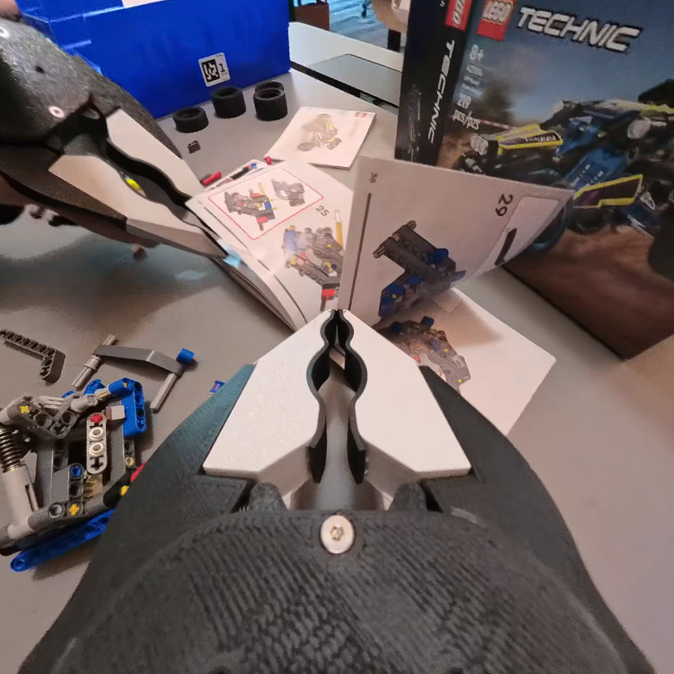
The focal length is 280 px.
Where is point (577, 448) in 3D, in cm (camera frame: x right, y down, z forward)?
(13.1, 6.1, 15.4)

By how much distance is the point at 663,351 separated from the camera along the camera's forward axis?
18.1 cm

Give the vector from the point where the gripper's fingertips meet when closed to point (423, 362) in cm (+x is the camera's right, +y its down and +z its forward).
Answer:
(5.7, 3.1, 3.3)

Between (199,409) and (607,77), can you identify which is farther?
(607,77)

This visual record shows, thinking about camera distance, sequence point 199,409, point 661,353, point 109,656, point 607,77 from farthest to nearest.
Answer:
point 661,353 → point 607,77 → point 199,409 → point 109,656

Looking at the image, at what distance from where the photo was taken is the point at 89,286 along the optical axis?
235mm

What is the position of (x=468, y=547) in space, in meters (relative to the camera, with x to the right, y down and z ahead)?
(0.022, 0.036, 0.048)

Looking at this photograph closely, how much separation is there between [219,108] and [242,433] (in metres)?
0.481

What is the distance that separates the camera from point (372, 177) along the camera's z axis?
121mm

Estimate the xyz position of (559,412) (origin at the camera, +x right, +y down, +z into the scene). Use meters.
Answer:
(0.130, 0.044, 0.164)

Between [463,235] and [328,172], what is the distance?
0.226 metres

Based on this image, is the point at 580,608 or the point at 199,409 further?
the point at 199,409

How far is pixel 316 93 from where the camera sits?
1.397 feet

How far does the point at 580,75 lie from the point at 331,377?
0.200m

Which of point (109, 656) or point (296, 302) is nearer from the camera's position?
point (109, 656)

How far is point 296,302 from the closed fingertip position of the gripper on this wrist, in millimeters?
43

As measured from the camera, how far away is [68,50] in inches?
16.82

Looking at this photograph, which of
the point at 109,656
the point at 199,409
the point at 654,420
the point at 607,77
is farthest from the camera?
the point at 654,420

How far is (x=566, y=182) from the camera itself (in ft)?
0.525

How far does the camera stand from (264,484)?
60mm

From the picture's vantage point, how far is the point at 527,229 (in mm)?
152

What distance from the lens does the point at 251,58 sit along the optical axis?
0.431 metres

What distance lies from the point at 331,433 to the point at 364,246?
10.4cm

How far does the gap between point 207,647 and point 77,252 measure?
333mm

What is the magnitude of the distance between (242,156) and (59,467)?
346 millimetres

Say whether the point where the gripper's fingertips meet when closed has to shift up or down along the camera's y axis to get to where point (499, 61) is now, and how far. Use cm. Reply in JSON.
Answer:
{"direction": "up", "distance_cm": 14.4}

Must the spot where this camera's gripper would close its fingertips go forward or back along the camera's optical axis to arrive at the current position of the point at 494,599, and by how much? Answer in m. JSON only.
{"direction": "back", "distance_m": 0.110}
